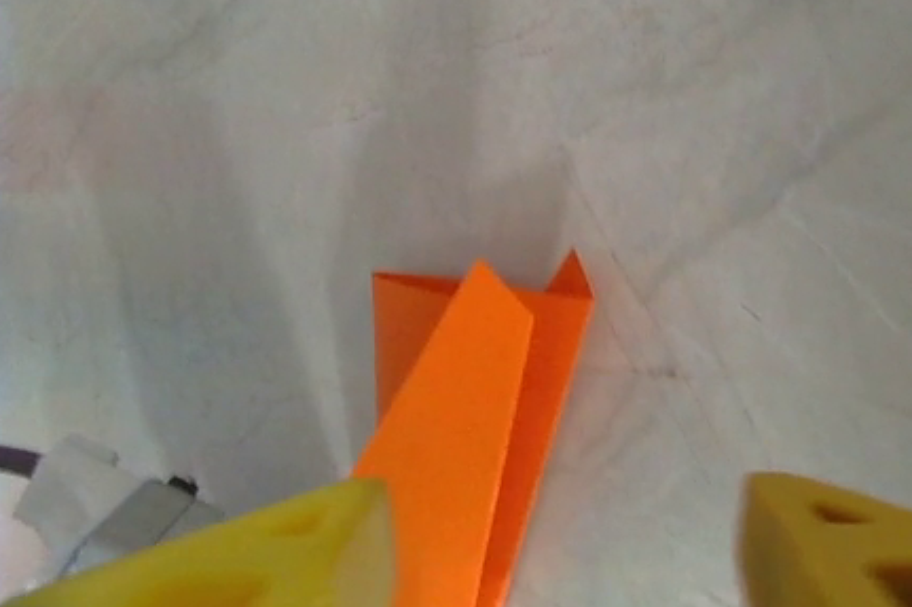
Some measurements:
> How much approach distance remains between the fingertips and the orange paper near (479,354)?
7.9 cm
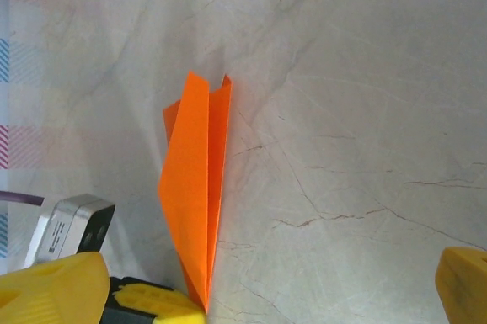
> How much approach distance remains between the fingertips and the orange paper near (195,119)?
12.5 cm
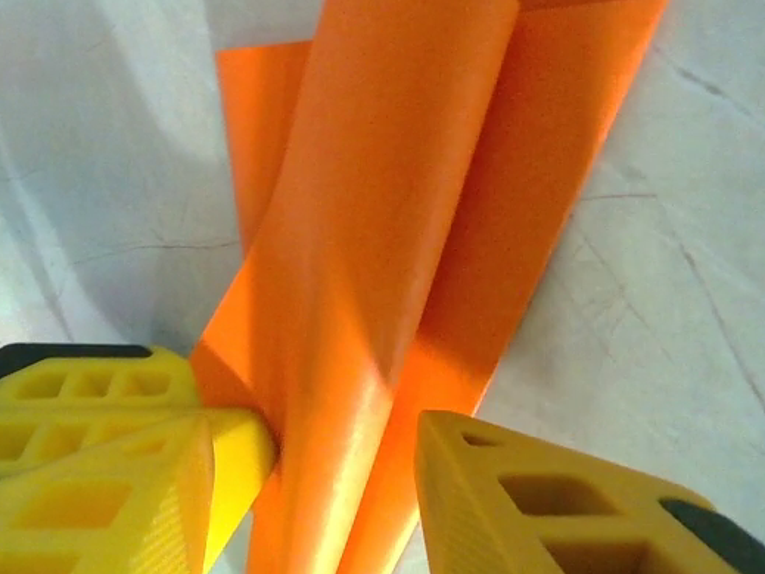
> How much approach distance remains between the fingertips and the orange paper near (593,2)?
0.5 cm
